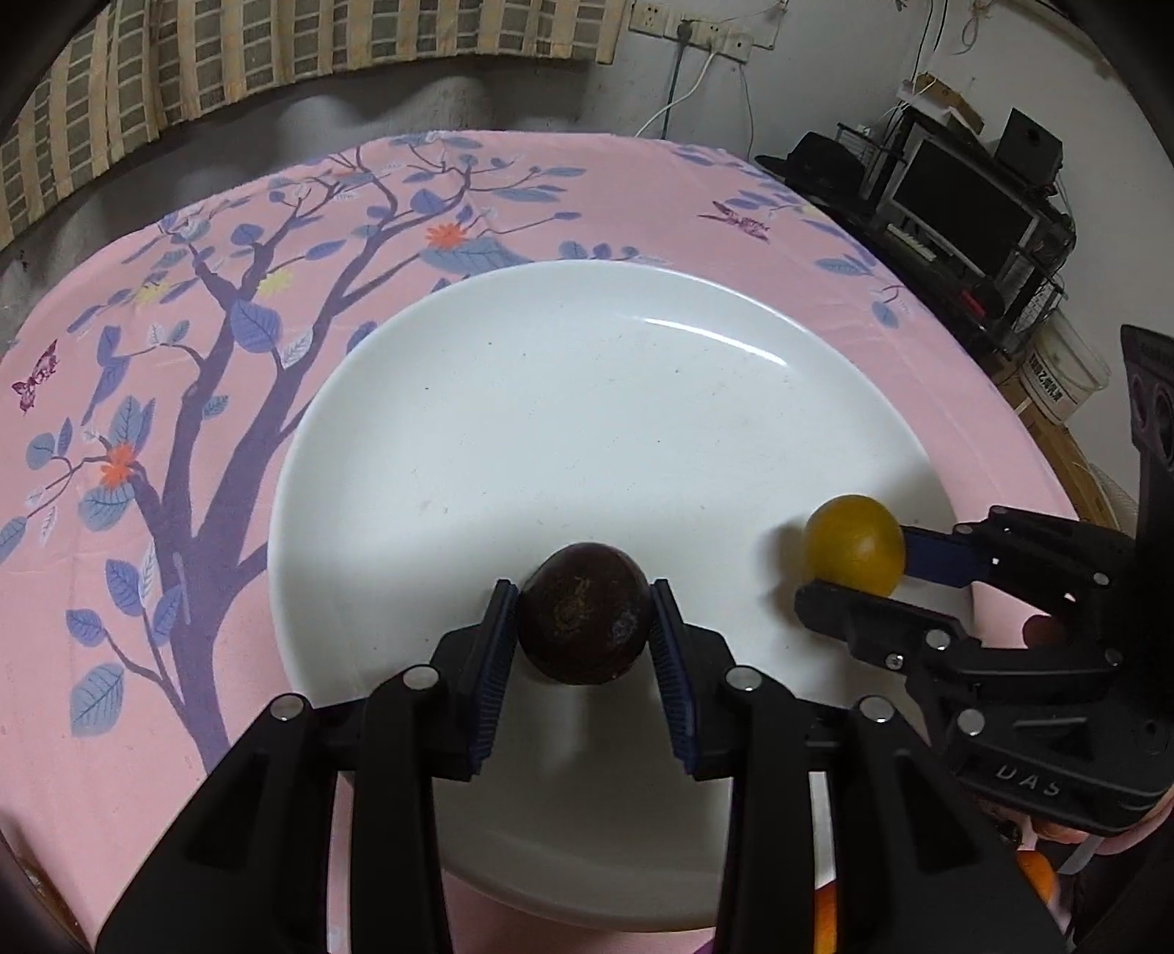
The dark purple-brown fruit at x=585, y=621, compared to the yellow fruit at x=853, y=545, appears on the left side in the image.
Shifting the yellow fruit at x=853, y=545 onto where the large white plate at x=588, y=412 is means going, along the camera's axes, 8.0 cm to the left, 4.7 cm up and 6.1 cm forward.
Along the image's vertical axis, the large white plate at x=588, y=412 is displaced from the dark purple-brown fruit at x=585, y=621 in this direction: up.
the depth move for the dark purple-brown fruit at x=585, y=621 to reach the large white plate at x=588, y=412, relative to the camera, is farther
